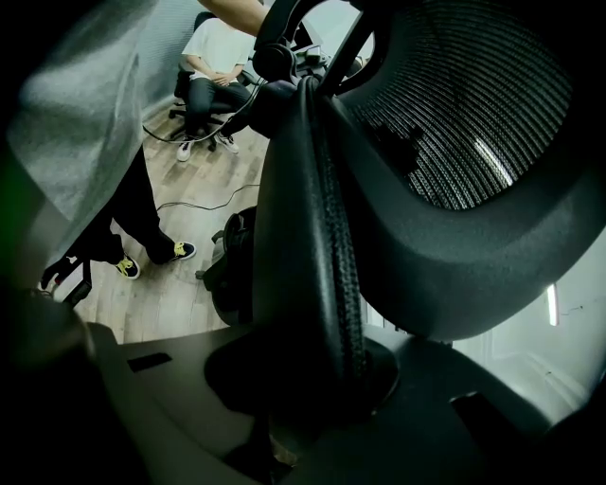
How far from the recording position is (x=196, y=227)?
862mm

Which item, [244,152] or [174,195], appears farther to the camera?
[244,152]

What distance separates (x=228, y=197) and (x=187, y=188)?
13.29 inches

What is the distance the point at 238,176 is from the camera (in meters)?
1.186

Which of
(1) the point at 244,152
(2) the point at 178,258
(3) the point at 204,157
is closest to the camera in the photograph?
(2) the point at 178,258

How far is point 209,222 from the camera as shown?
0.935 metres

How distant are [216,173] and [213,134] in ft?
1.331

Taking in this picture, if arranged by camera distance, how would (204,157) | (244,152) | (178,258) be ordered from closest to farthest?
1. (178,258)
2. (204,157)
3. (244,152)

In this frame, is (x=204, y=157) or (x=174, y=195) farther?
(x=204, y=157)

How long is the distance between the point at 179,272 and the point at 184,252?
0.433 ft

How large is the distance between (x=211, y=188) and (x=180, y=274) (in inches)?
27.44

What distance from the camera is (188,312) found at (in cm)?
68.6

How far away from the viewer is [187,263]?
2.533ft

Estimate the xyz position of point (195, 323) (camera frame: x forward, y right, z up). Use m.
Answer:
(0.686, -0.669, -0.494)

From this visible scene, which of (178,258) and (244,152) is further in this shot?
(244,152)

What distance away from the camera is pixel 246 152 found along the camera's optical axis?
132.5 centimetres

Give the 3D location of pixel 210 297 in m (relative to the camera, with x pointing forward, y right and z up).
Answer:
(0.804, -0.611, -0.357)

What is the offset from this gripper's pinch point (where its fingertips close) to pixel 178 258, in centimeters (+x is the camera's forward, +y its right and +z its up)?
(61.6, -77.9, -4.0)

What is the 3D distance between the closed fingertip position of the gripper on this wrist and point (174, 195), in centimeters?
121.1

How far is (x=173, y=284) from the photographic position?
2.225 feet

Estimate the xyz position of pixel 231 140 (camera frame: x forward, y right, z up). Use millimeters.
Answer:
(1108, -695, 981)

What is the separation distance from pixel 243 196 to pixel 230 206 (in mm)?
173

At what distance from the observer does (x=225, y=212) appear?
1036mm

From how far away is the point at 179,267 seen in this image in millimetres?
728

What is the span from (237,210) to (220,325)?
0.868 metres
